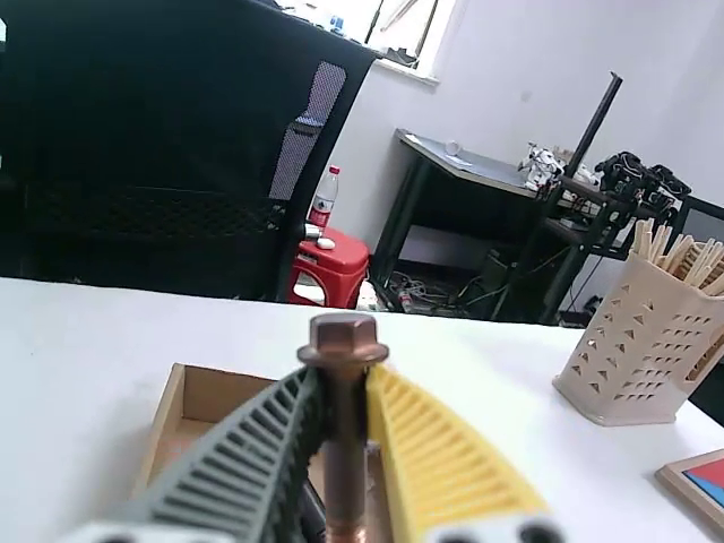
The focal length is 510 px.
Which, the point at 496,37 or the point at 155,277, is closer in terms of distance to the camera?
the point at 155,277

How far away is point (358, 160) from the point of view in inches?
97.62

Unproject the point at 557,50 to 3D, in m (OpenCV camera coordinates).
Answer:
(0.951, -1.099, 2.492)

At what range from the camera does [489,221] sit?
2.67m

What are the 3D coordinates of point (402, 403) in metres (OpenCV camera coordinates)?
(0.009, 0.027, 0.111)

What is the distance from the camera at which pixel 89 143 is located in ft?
2.26

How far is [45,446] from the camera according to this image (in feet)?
1.01

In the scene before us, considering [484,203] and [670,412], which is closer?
[670,412]

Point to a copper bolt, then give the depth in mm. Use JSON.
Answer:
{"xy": [342, 424], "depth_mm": 120}

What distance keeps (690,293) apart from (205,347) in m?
0.44

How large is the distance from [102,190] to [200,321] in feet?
1.21

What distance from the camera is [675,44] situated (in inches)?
102.43

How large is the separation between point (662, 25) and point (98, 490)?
3.12m

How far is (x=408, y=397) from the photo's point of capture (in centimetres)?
11.2

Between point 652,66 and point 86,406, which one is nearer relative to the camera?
point 86,406

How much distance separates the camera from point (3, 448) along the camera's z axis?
298 mm

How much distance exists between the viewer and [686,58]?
264.1 cm

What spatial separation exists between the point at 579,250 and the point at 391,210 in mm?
934
